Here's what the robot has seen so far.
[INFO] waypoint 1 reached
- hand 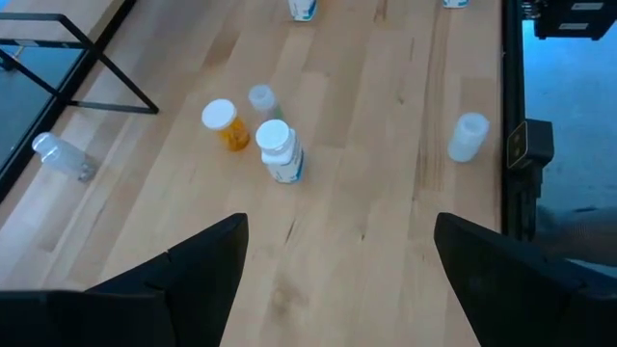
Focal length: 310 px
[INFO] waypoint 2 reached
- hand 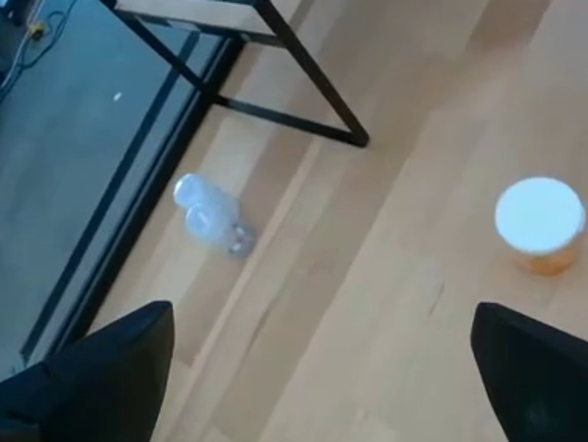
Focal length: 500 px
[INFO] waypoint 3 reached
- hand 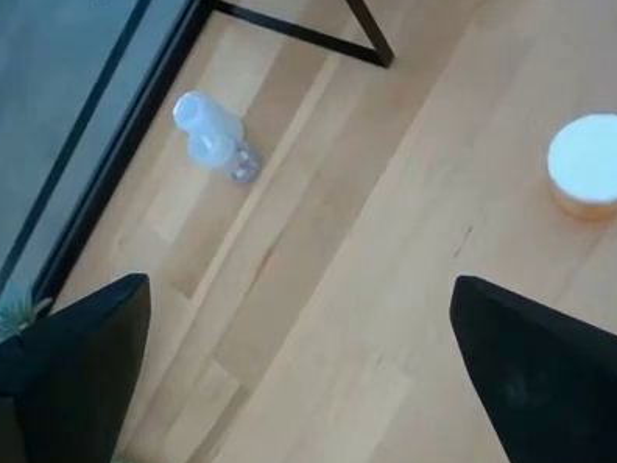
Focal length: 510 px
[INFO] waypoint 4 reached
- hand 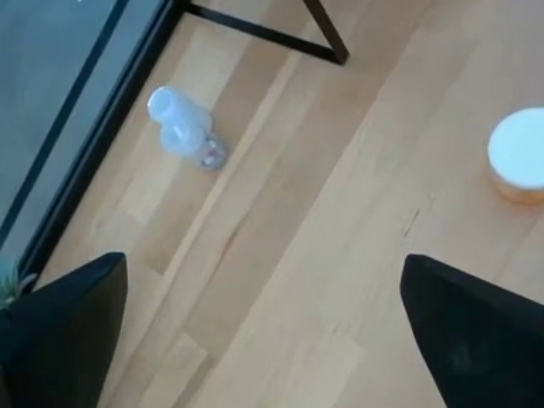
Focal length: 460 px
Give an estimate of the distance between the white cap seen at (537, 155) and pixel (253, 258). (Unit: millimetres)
About 219 millimetres
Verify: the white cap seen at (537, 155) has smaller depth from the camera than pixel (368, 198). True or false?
True
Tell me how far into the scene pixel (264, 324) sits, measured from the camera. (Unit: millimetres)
About 379 millimetres
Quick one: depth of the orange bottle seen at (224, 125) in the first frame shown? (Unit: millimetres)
About 398 millimetres
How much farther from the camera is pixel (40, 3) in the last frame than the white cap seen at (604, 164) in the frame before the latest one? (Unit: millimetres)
1844 millimetres
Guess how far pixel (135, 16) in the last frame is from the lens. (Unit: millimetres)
About 1774 millimetres
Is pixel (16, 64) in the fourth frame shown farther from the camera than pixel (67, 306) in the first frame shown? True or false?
True
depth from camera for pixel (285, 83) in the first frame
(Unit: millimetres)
About 496 millimetres
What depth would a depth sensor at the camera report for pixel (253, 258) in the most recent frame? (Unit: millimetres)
About 397 millimetres
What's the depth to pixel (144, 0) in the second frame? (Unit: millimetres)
About 407 millimetres
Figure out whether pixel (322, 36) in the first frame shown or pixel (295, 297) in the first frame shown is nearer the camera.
Pixel (295, 297) in the first frame shown
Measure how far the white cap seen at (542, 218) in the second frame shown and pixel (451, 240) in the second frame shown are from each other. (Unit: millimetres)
About 93 millimetres
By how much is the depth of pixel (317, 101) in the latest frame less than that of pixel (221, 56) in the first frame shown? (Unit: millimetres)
149 millimetres
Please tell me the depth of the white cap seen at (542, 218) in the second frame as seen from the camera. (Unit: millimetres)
About 287 millimetres
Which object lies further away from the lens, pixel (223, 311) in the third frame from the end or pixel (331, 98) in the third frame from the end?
Pixel (223, 311) in the third frame from the end
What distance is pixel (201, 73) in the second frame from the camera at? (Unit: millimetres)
About 549 millimetres
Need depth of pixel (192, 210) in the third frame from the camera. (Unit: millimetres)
About 451 millimetres
